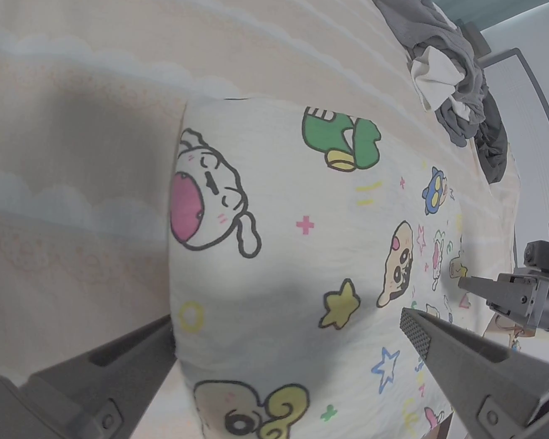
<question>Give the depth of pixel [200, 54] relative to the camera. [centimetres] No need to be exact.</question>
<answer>Around 10cm.</answer>
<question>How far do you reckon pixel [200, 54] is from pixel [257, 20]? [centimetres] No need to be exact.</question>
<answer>It comes to 7cm.</answer>
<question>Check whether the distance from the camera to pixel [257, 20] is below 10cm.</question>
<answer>no</answer>
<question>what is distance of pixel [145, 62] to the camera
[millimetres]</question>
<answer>Somewhere near 89mm.</answer>
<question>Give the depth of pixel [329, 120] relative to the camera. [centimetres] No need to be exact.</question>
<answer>I'd say 10cm.</answer>
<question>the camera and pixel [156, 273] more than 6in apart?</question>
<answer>no</answer>
